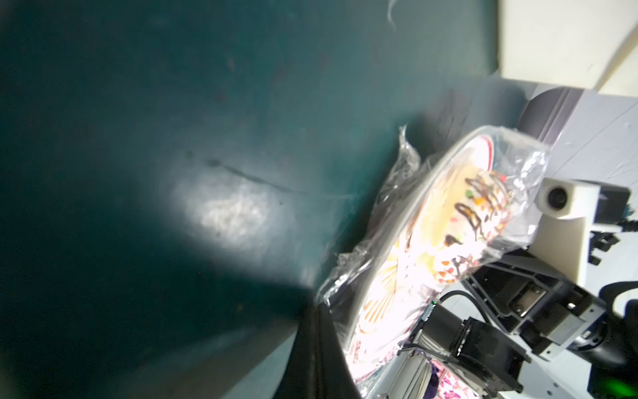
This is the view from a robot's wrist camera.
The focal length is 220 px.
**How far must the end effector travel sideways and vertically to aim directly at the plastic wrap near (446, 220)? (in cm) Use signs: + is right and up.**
(6.5, 2.6)

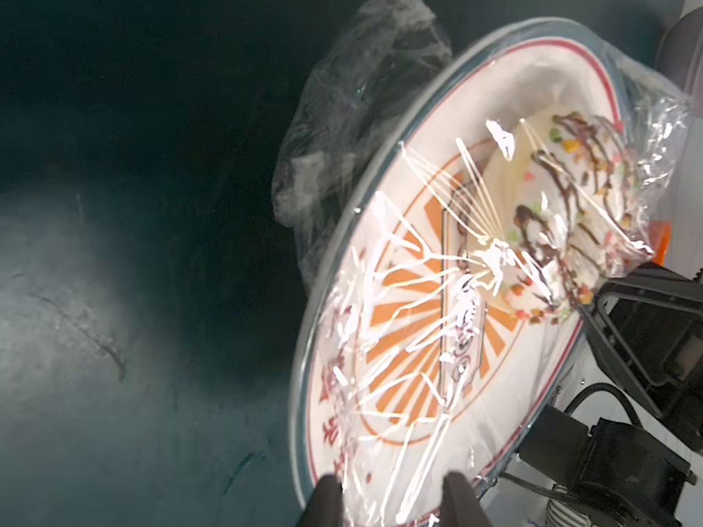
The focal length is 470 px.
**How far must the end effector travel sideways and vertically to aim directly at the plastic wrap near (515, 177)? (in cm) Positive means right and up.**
(3.6, 4.1)

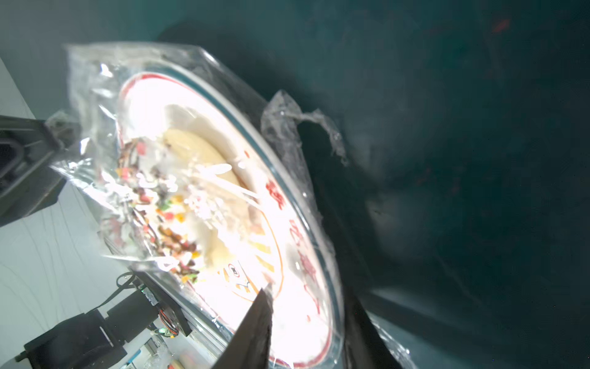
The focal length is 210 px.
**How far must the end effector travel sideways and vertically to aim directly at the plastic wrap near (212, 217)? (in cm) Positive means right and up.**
(-4.6, 2.8)

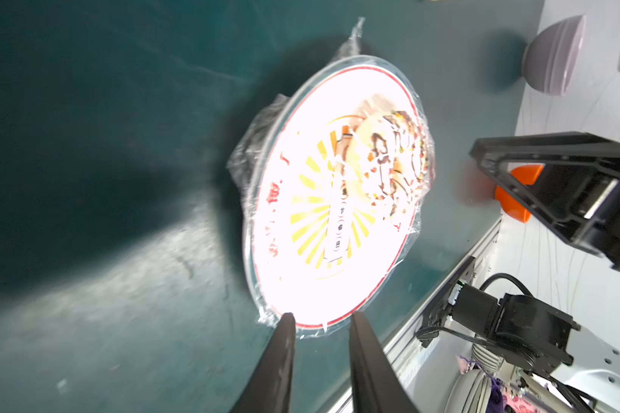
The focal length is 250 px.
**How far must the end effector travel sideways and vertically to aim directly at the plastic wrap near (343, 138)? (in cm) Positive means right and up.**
(1.2, 4.2)

